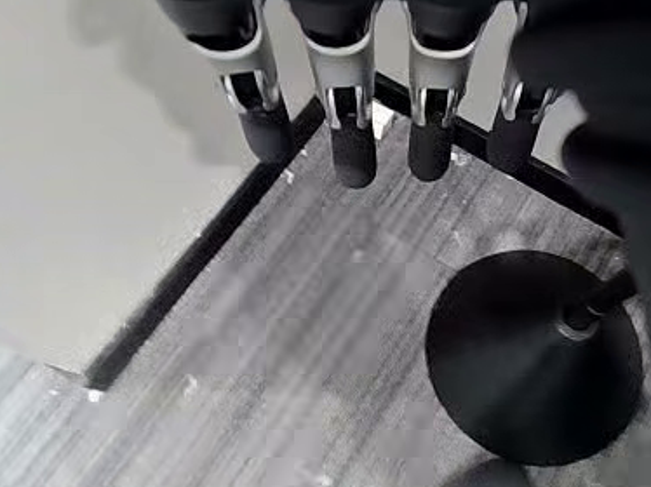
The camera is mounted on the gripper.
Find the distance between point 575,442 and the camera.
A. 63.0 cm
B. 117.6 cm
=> A.
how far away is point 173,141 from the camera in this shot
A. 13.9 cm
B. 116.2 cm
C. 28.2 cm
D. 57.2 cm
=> D.
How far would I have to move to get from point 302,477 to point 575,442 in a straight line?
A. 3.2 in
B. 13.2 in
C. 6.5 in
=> B.
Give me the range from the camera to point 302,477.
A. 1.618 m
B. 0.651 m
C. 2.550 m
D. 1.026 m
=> B.
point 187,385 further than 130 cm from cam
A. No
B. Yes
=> A.
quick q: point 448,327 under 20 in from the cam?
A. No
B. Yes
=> A.
